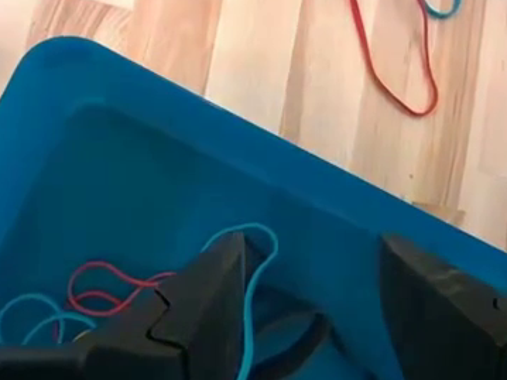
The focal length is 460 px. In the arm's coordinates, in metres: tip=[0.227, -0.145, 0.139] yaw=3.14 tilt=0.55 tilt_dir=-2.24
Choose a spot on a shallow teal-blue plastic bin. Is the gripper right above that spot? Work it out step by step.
Shallow teal-blue plastic bin: at (117, 167)
Spot straight below the gripper: (198, 228)
Error right in the image ≈ -0.040 m
Error up in the image ≈ 0.030 m
Image right, in the arm's axes = (cos(yaw), sin(yaw)) = (cos(3.14), sin(3.14)) = (-1.000, 0.002)
Image up, in the arm's axes = (-sin(yaw), cos(yaw)) = (-0.002, -1.000)
Move = error right × image right + error up × image up = -0.040 × (-1.000, 0.002) + 0.030 × (-0.002, -1.000) = (0.040, -0.030) m
Goal = tip + move = (0.227, -0.145) + (0.040, -0.030) = (0.267, -0.175) m
Distance to move = √(0.040² + (-0.030)²) = 0.050 m
Lined up (within 0.02 m)? 0.050 ≥ 0.02, so no
